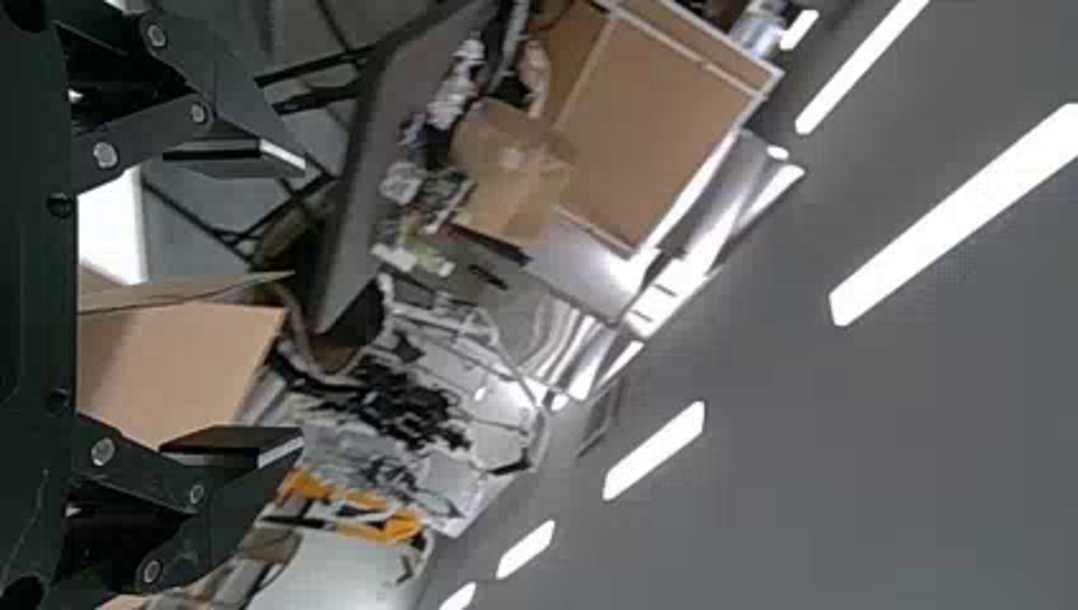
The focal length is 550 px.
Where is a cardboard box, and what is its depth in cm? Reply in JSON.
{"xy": [514, 156], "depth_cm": 143.2}
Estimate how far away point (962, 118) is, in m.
2.932
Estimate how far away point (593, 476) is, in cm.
500.5
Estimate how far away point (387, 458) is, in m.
3.990
